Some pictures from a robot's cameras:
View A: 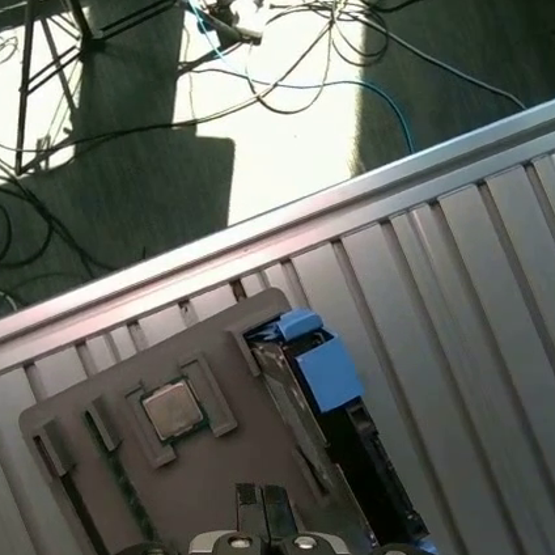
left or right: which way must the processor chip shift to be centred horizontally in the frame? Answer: right
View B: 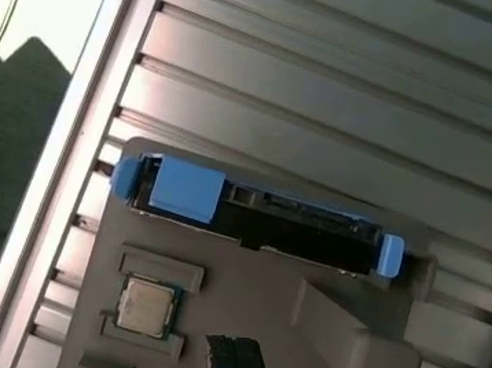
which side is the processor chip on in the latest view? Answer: left
